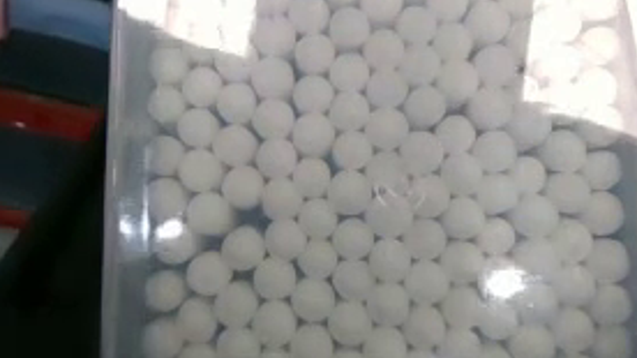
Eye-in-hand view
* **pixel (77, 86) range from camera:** 707 millimeters
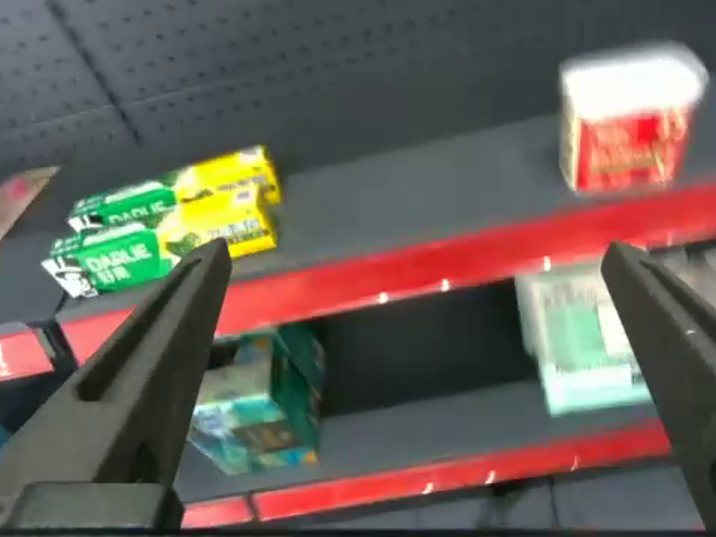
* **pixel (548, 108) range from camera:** 464 millimeters
